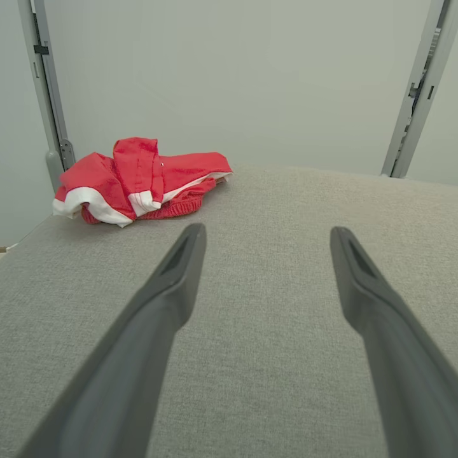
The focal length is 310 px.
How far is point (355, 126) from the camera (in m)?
0.892
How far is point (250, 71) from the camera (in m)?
0.838
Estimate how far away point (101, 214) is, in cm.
32.6
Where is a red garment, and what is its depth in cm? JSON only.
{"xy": [135, 185], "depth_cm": 36.2}
